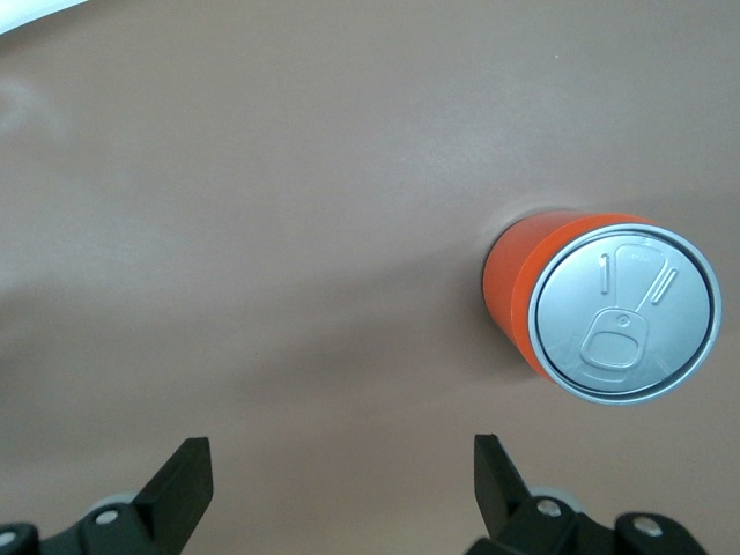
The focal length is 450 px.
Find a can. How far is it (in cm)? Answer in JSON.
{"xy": [607, 301], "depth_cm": 39.7}
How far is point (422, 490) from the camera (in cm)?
66.7
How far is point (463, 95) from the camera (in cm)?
56.6
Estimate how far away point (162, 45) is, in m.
0.58
